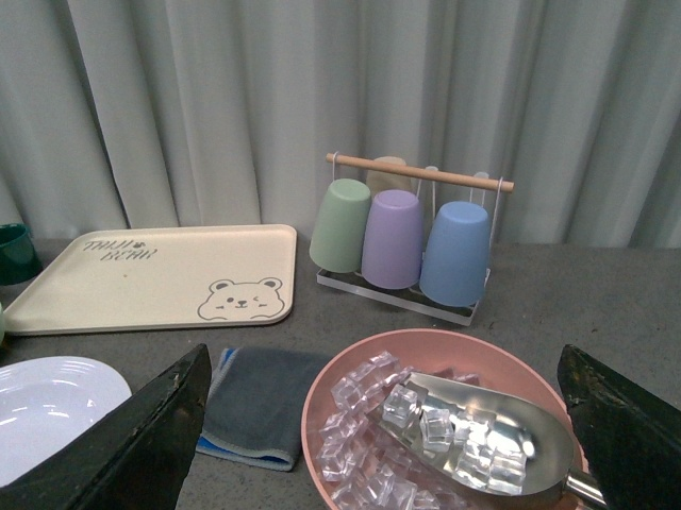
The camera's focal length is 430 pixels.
depth from camera for the scoop at pixel x=479, y=437
Answer: Roughly 31.0 centimeters.
depth from camera for the surface at x=345, y=419
Answer: Roughly 35.0 centimeters.
depth from camera for the hanging cups at pixel x=393, y=239
Answer: Roughly 49.9 centimeters.
depth from camera for the surface at x=325, y=53
Answer: Roughly 58.8 centimeters.
depth from camera for the surface at x=242, y=479
Answer: Roughly 37.1 centimeters.
